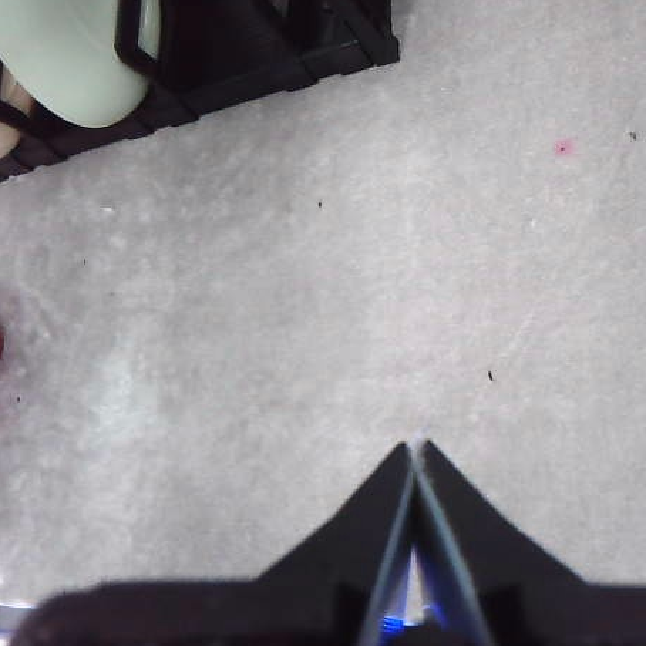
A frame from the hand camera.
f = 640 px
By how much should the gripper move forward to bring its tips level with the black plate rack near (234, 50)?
Approx. 0.388 meters.
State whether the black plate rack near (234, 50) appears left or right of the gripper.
Looks like left.
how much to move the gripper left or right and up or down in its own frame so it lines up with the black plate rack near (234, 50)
Move 0.130 meters to the left and 0.095 meters up.
